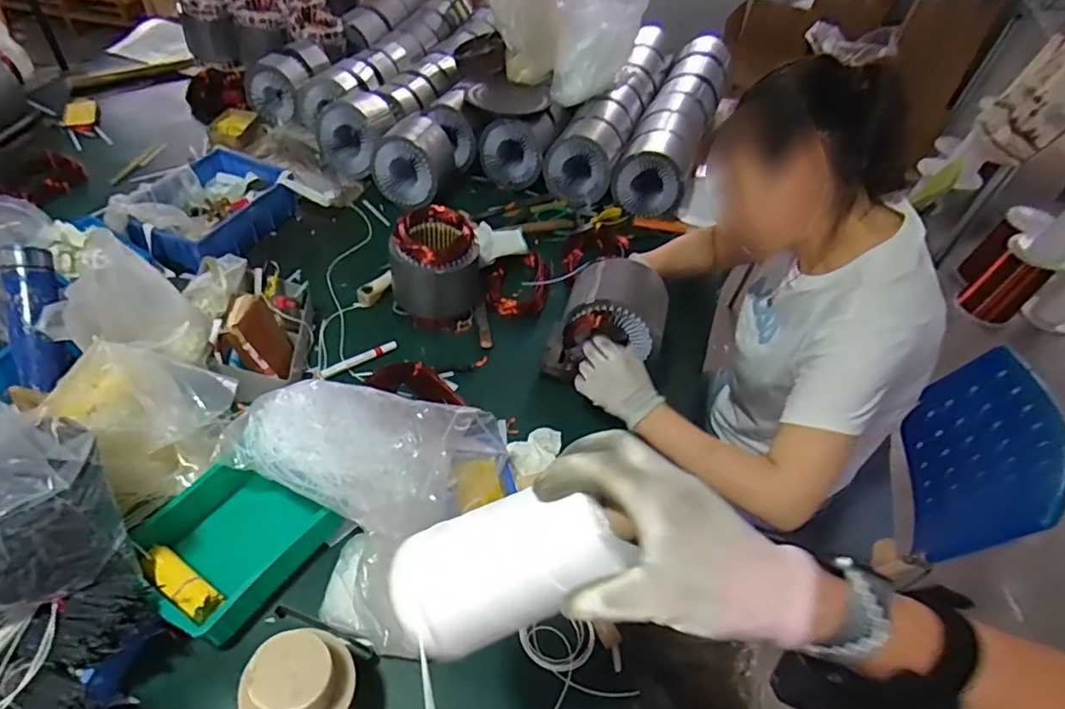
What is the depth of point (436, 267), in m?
0.952
